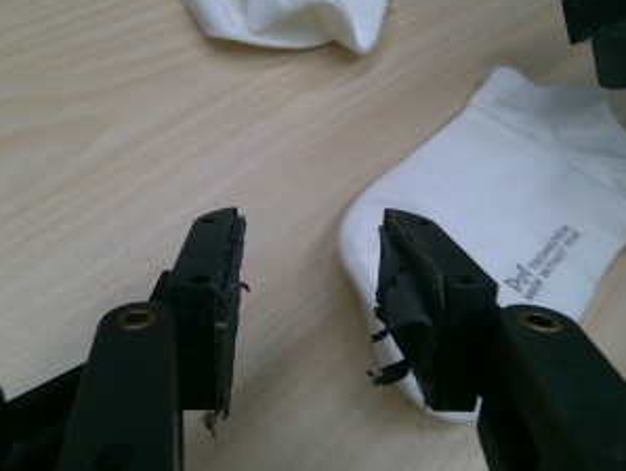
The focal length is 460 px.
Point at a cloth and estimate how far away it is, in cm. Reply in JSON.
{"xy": [278, 9], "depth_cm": 19.0}
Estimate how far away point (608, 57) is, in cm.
16.2
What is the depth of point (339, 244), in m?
0.151
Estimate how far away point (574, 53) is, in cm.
24.7
